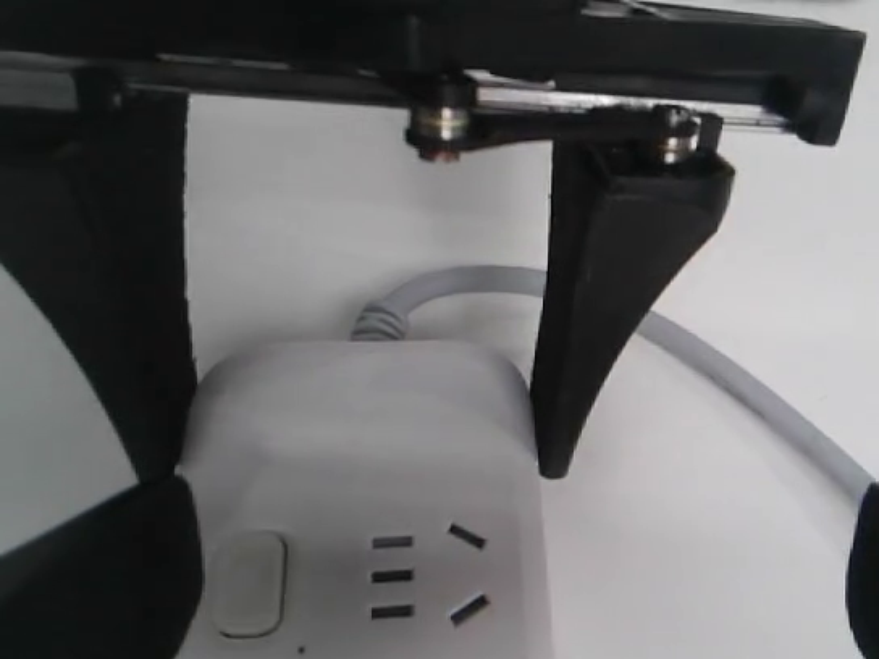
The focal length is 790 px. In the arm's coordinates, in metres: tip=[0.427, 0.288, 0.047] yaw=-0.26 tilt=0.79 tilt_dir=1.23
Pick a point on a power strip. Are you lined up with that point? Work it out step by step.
Power strip: pixel (372, 638)
Going straight down, the gripper lands at: (503, 611)
Error right in the picture ≈ -0.024 m
Error up in the picture ≈ -0.005 m
Picture right, in the arm's axes = (cos(yaw), sin(yaw)) = (cos(-0.26), sin(-0.26)) = (0.966, -0.257)
Picture up, in the arm's axes = (-sin(yaw), cos(yaw)) = (0.257, 0.966)
Move = error right * picture right + error up * picture up = -0.024 * (0.966, -0.257) + (-0.005) * (0.257, 0.966) = (-0.024, 0.001) m
Target = tip + move = (0.427, 0.288) + (-0.024, 0.001) = (0.403, 0.289) m
Length of the move = sqrt((-0.024)^2 + 0.001^2) = 0.024 m
Lined up (within 0.02 m)? 0.024 >= 0.02, so no
